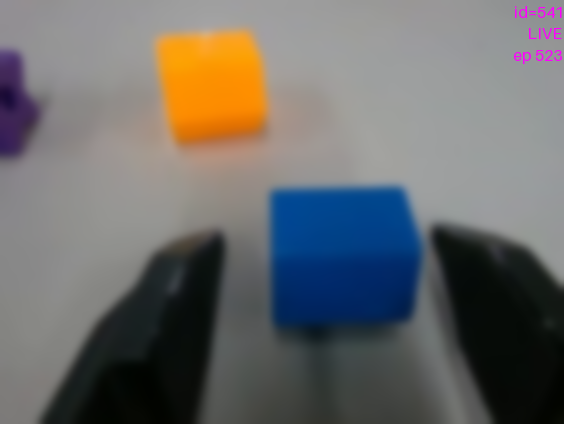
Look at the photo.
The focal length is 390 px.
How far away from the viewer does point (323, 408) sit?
~82 mm

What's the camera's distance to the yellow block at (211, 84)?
~126 mm

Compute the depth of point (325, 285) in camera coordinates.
~82 mm

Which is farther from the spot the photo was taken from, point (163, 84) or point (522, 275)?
Point (163, 84)

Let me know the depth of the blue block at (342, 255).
~79 mm

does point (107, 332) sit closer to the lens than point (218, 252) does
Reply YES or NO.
YES

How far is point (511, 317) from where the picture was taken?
~66 mm

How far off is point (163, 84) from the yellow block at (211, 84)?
~15 mm

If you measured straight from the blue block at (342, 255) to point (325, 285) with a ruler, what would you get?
~8 mm

